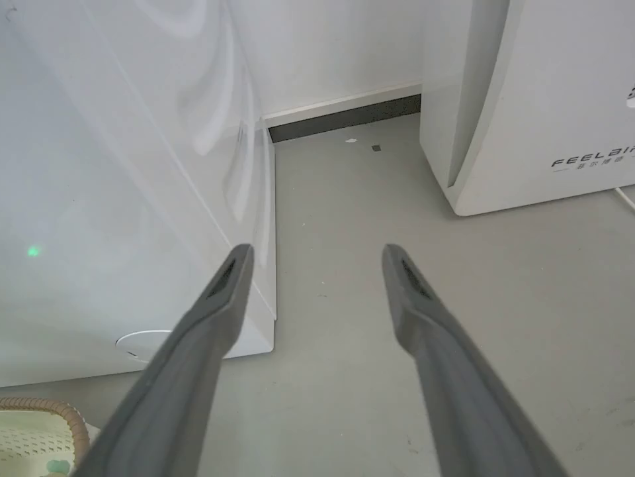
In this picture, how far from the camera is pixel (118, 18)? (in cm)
20.2cm.
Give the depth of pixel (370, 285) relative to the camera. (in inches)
19.5in.
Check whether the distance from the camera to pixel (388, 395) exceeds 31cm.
Yes.
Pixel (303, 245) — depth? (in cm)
56.6cm.
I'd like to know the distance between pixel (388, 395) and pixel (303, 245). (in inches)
10.7in.
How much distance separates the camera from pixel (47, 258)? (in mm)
239mm.
